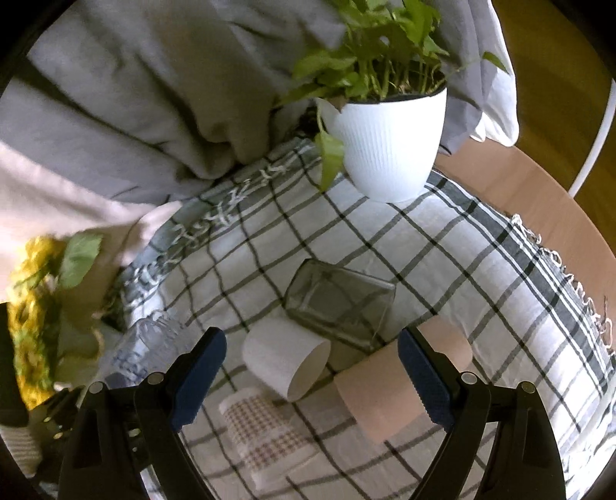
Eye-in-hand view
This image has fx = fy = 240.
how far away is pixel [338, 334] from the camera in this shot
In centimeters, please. roughly 19.6 centimeters
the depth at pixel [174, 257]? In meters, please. roughly 0.345 meters
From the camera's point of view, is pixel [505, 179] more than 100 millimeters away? yes
